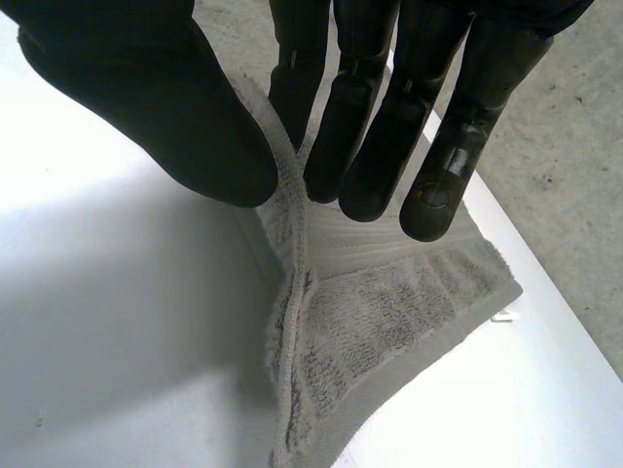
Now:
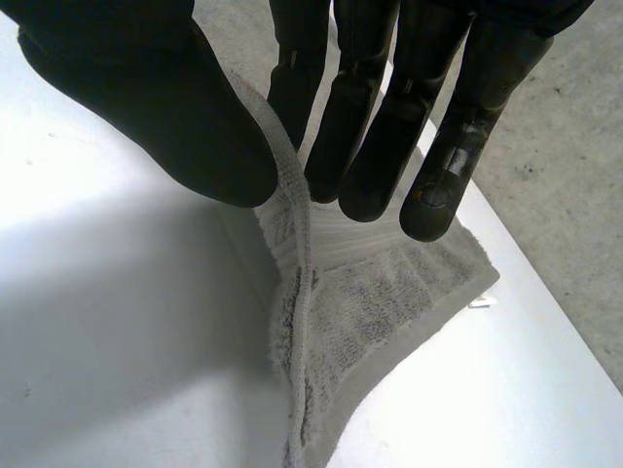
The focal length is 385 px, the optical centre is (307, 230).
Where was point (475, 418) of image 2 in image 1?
[502, 442]
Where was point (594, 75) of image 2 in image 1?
[618, 84]
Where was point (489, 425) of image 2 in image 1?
[516, 450]
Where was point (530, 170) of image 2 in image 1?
[548, 180]
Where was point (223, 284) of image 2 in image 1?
[245, 298]
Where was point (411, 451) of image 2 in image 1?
out of view
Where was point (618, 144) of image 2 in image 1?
out of view
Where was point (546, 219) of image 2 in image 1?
[566, 231]
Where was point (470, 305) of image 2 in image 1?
[493, 318]
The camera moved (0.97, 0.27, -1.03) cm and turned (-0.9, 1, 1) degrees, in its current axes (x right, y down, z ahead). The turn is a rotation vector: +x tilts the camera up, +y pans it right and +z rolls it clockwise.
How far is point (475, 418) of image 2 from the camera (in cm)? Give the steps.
In image 1: (502, 442)
Lens distortion: small
Without the rotation = (502, 442) rotated by (0.9, -1, -1) degrees = (496, 429)
Shift in x = 496 - 475 = 21 px
Pixels from centre = 496 - 307 = 189 px
Depth = (focal length * move right - pixels from centre * move ahead) / shift = (385 * 0.97 - 189 * (-1.03)) / 21 = (373.45 - (-194.67)) / 21 = 568.12 / 21 = 27.1 cm
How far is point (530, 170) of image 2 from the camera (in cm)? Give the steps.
In image 1: (548, 180)
Lens distortion: small
Without the rotation = (548, 180) rotated by (0.9, -1, -1) degrees = (538, 170)
Shift in x = 538 - 530 = 8 px, too small to triangulate
Depth by eye ~ 59.1 cm
